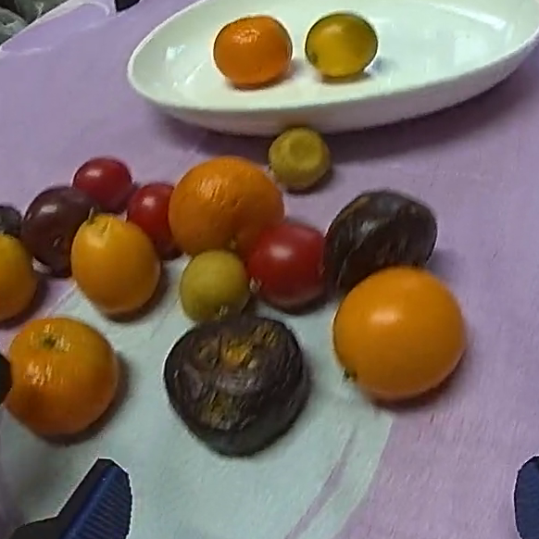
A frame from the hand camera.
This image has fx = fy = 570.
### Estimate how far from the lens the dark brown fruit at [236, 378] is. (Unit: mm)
about 163 mm

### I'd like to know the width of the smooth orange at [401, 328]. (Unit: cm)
about 3.7 cm

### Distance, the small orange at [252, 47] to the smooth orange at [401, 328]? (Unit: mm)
about 215 mm

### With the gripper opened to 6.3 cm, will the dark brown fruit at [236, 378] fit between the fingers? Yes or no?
yes

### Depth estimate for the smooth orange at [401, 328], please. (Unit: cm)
about 15.5 cm

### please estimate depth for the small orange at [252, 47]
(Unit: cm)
about 29.3 cm

